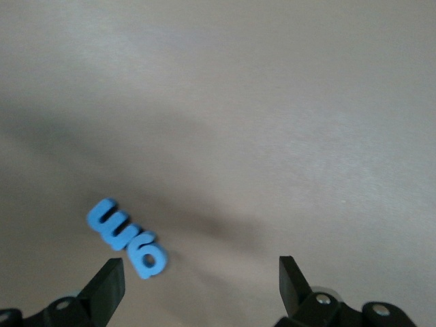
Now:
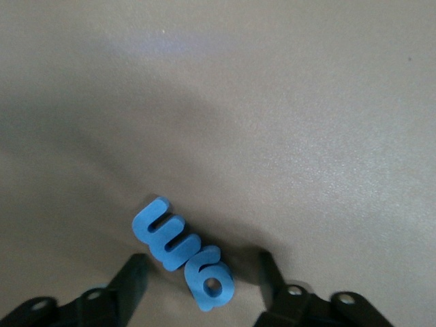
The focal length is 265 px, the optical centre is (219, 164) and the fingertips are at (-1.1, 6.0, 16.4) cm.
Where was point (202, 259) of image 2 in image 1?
[139, 240]
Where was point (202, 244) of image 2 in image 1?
[140, 229]
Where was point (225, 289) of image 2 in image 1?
[159, 261]
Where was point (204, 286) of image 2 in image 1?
[142, 260]
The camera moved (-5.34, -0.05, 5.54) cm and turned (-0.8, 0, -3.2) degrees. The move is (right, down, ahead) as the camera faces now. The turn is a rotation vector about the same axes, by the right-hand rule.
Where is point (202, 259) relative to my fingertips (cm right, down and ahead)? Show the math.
Match in image 1: (139, 240)
Lens distortion: small
Corrected for the turn = (139, 240) rotated by (0.8, 0, 3.2) degrees = (135, 231)
Parallax in x = 135 - 202 = -67 px
Pixels from centre = 135 - 219 = -84 px
Depth = (focal length * move right - pixels from centre * move ahead) / parallax = (265 * (-5.34) - (-84) * 5.54) / (-67) = (-1415.1 - (-465.36)) / (-67) = -949.74 / (-67) = 14.2 cm
Right of the camera = (x - centre x) * depth / focal length = (202 - 219) * 14.2 / 265 = -0.9 cm
Down from the camera = (y - centre y) * depth / focal length = (259 - 164) * 14.2 / 265 = 5.1 cm
Offset = (right, down, depth) - fingertips = (-0.9, 5.1, 14.2) - (-1.1, 6.0, 16.4) = (0.2, -0.9, -2.2) cm
If I closed now, would that point be between the fingertips? maybe
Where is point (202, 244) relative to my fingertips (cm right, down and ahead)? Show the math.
Match in image 1: (140, 229)
Lens distortion: small
Corrected for the turn = (140, 229) rotated by (0.8, 0, 3.2) degrees = (137, 221)
Parallax in x = 137 - 202 = -65 px
Pixels from centre = 137 - 219 = -82 px
Depth = (focal length * move right - pixels from centre * move ahead) / parallax = (265 * (-5.34) - (-82) * 5.54) / (-65) = (-1415.1 - (-454.28)) / (-65) = -960.82 / (-65) = 14.8 cm
Right of the camera = (x - centre x) * depth / focal length = (202 - 219) * 14.8 / 265 = -0.9 cm
Down from the camera = (y - centre y) * depth / focal length = (244 - 164) * 14.8 / 265 = 4.5 cm
Offset = (right, down, depth) - fingertips = (-0.9, 4.5, 14.8) - (-1.1, 6.0, 16.4) = (0.2, -1.5, -1.6) cm
If I closed now, would that point be between the fingertips? maybe
